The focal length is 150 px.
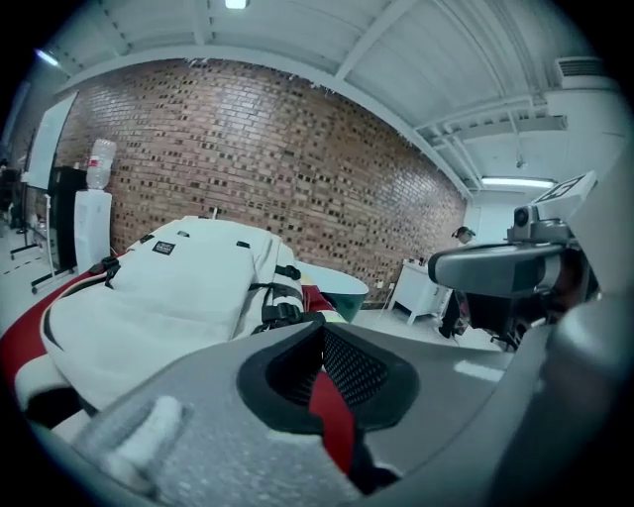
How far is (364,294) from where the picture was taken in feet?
3.763

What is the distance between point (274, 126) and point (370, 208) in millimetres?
1286

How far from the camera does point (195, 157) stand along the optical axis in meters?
0.948

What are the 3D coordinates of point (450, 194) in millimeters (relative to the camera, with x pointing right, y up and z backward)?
(2356, 989, -2086)

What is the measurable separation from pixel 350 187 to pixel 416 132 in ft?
4.417

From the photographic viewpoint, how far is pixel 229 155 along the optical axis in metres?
1.048

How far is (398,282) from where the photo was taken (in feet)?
6.559

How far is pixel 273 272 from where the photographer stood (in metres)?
0.278

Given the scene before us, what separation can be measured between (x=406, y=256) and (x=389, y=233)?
531 millimetres

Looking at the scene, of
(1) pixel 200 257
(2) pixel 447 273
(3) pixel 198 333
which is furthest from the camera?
(1) pixel 200 257

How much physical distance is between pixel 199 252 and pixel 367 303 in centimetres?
203.8

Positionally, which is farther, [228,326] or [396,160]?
[396,160]

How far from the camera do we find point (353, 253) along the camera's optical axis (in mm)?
1661

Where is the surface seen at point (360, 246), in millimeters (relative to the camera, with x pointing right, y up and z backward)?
(468, 39, -1669)

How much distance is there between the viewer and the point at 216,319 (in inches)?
6.02

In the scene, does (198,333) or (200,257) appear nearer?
(198,333)

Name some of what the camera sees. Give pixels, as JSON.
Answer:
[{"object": "backpack", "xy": [168, 287]}]

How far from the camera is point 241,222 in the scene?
1.222 metres
